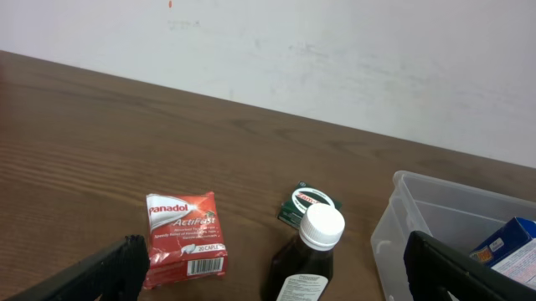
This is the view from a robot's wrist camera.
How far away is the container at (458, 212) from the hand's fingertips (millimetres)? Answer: Approximately 313mm
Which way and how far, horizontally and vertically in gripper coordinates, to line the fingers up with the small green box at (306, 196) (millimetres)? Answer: Right by 46mm and down by 133mm
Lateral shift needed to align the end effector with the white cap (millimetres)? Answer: Right by 38mm
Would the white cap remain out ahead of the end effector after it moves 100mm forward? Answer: Nope
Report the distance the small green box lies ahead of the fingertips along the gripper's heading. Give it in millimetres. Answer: Approximately 217mm
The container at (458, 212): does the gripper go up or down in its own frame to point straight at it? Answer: Down
